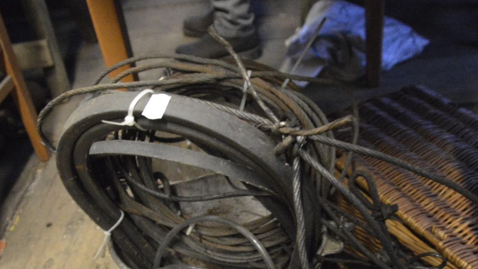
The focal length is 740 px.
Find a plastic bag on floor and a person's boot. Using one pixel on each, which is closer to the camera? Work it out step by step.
Plastic bag on floor: pixel (347, 41), depth ≈ 196.3 cm
Person's boot: pixel (219, 50), depth ≈ 220.7 cm
Comparison: 196.3 < 220.7
Answer: plastic bag on floor
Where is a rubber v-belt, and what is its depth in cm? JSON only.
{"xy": [189, 127], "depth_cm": 86.9}
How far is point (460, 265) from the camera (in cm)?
106.1
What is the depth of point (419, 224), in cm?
111.7
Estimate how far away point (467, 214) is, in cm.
113.8
